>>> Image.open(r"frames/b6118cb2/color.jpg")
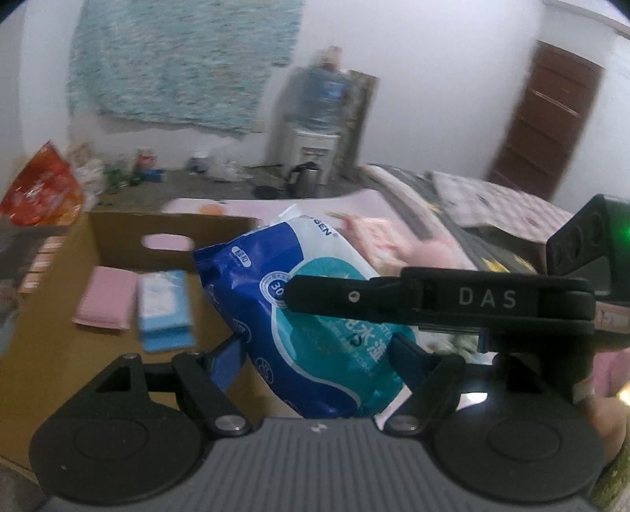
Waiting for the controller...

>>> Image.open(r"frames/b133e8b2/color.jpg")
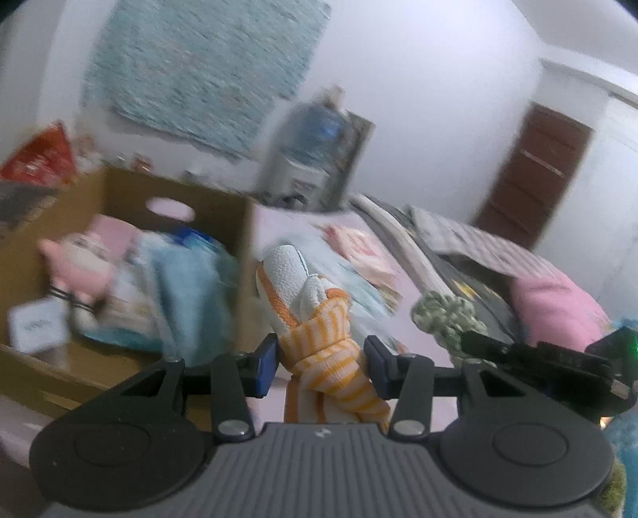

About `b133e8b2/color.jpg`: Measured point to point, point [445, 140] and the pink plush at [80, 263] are 2.54 meters apart.
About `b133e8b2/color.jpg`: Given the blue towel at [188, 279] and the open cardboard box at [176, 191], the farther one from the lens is the open cardboard box.
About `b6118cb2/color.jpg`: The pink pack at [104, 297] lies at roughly 0.34 meters from the camera.
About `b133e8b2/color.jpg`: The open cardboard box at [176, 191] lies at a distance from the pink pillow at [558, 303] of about 0.87 meters.
